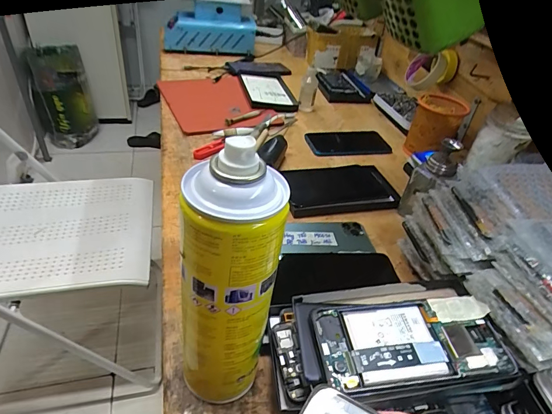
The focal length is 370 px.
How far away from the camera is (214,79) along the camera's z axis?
773 mm

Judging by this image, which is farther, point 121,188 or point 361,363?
point 121,188

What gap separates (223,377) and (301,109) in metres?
0.548

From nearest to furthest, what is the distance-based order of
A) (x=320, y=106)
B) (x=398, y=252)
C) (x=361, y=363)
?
(x=361, y=363) → (x=398, y=252) → (x=320, y=106)

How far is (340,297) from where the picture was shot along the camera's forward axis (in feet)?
1.123

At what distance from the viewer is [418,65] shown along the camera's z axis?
0.706m

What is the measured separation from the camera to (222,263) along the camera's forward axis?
0.209 m

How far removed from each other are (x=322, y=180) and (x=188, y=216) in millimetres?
367

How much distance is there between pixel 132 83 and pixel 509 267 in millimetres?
2018

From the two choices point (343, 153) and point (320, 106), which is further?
point (320, 106)

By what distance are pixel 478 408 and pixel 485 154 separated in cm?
38.2

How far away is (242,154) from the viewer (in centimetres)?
19.0

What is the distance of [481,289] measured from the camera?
32.8 cm

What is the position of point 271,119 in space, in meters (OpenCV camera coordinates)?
(-0.008, -0.156, 0.662)

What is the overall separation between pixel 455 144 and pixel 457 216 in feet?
0.405

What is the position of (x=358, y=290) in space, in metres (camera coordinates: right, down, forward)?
(0.077, 0.078, 0.345)

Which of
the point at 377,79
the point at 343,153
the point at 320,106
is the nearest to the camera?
the point at 343,153

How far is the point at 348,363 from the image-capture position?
285mm

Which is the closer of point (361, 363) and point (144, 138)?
point (361, 363)

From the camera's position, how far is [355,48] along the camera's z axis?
33.90 inches

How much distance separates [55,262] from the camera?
750mm

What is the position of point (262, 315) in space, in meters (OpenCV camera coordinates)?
(-0.009, 0.075, 0.257)

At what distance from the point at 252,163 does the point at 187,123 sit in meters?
0.740
